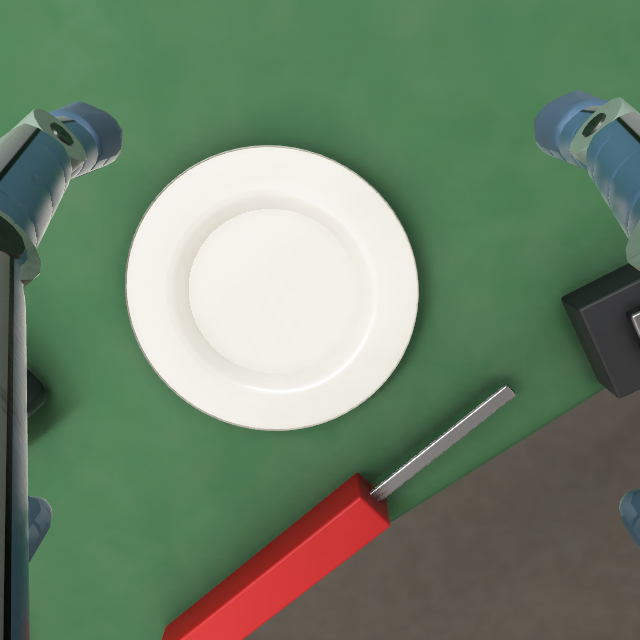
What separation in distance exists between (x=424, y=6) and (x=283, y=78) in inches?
3.05

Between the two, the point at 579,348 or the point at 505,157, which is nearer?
the point at 505,157

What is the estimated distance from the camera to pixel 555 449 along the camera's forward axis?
122.7 centimetres

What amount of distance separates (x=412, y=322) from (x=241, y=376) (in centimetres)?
10.3

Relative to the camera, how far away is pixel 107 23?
0.937 feet

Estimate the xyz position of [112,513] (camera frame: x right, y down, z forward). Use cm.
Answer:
(-13.4, 12.5, 36.9)

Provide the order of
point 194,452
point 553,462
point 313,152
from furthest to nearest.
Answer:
point 553,462, point 194,452, point 313,152

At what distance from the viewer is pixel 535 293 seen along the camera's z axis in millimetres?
324

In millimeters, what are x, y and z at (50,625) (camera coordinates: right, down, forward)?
(-187, 212, 396)

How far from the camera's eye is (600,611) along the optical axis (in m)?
1.35

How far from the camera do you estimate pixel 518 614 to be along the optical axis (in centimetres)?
135.6

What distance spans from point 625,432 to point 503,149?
1.12 m

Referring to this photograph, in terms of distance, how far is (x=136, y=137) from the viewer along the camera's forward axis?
30.1 centimetres

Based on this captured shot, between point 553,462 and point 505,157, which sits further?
point 553,462

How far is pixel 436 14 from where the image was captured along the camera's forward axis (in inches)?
11.15

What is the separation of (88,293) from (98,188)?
0.196ft

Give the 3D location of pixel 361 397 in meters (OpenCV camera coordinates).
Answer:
(0.024, 0.045, 0.329)

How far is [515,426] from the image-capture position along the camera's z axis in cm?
34.9

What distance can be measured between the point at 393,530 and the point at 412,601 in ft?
0.67

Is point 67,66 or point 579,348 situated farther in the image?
point 579,348

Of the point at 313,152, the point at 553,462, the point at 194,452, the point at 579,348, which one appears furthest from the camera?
the point at 553,462

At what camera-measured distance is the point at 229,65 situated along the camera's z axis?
29.1 cm

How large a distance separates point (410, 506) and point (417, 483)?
1.9cm
